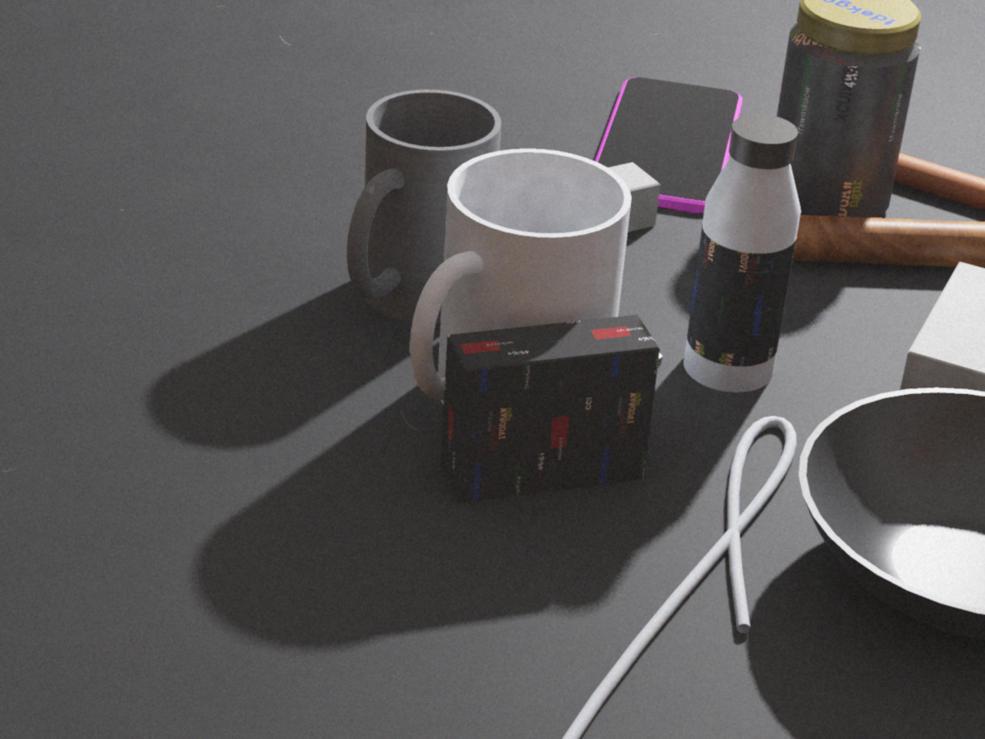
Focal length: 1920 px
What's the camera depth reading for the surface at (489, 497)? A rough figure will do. 85cm
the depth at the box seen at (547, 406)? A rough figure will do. 83cm
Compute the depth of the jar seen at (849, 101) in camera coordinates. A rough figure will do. 102cm
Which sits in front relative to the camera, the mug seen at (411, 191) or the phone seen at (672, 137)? the mug
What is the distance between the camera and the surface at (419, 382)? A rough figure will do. 85cm
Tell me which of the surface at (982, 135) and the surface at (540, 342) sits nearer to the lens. the surface at (540, 342)
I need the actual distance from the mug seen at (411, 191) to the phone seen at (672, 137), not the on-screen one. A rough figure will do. 26cm
